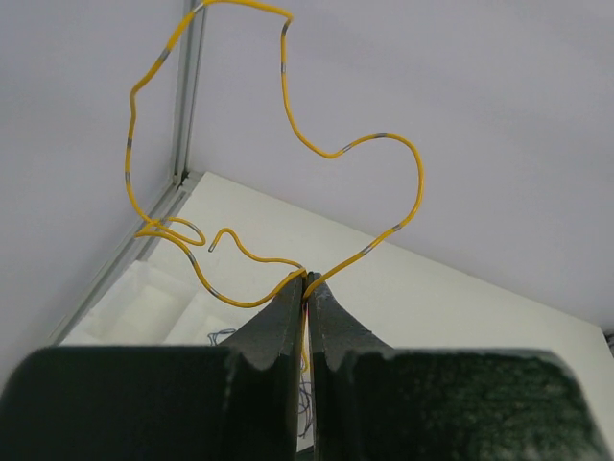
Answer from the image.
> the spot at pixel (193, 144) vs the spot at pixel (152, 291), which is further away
The spot at pixel (193, 144)
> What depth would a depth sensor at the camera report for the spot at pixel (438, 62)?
24.5 in
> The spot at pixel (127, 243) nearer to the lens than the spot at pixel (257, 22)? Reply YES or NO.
NO
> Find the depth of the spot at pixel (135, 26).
19.2 in
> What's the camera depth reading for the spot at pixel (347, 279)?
31.9 in
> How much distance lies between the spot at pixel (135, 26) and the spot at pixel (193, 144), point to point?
13.9 in
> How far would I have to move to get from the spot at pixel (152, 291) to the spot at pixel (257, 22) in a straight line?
19.3 in
